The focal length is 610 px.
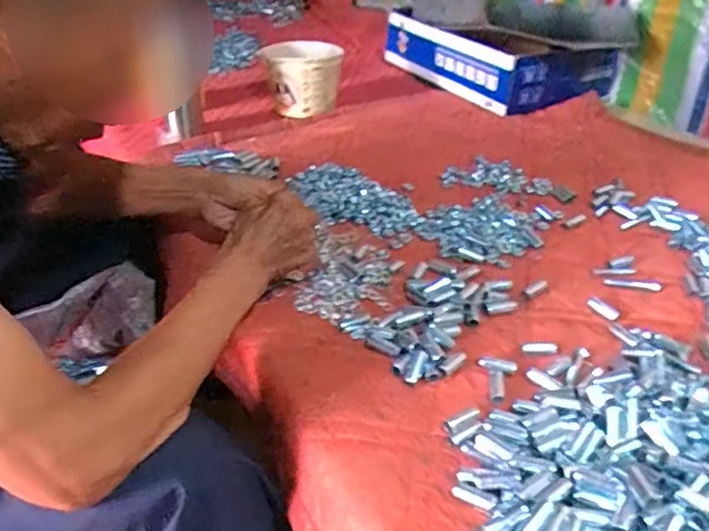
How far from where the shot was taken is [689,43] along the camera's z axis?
109.8cm

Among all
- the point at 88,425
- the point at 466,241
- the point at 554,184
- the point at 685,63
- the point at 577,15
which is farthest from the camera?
the point at 577,15

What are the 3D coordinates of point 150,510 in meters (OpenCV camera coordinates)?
(-0.162, 0.194, 0.482)

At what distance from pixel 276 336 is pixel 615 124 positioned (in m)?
0.818

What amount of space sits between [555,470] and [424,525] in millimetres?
114

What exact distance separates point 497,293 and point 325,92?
0.595 meters

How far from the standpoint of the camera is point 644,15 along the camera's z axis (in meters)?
1.155

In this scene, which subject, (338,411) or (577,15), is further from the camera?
(577,15)

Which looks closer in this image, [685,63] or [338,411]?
[338,411]

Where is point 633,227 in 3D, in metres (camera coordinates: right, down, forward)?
(0.385, -0.053, 0.841)

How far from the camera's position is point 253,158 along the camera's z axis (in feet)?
3.141

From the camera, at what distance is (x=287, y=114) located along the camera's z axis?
113.3cm

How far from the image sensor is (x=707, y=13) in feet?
3.456

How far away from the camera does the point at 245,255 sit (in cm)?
59.3

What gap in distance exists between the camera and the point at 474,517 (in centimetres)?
47.5

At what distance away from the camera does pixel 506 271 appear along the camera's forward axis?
747 mm

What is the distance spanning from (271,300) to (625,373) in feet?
1.239

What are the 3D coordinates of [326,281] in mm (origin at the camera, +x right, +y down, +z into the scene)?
(-33, 19, 720)

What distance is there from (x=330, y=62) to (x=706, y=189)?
2.142ft

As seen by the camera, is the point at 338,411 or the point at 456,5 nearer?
the point at 338,411

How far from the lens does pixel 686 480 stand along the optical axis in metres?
0.462

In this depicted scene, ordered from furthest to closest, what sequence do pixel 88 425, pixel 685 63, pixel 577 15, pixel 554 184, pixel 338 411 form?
pixel 577 15 > pixel 685 63 > pixel 554 184 > pixel 338 411 > pixel 88 425

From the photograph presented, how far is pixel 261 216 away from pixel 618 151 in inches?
27.79
